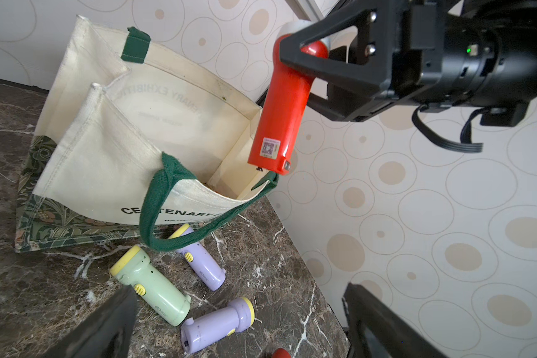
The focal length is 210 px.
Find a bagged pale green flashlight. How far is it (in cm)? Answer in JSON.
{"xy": [133, 270], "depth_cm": 28.0}
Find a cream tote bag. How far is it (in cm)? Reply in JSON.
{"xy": [137, 164], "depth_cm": 18.3}
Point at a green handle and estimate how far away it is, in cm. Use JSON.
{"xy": [173, 173], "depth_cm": 17.3}
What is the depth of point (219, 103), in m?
0.400
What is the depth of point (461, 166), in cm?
47.2
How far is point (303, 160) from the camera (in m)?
0.704
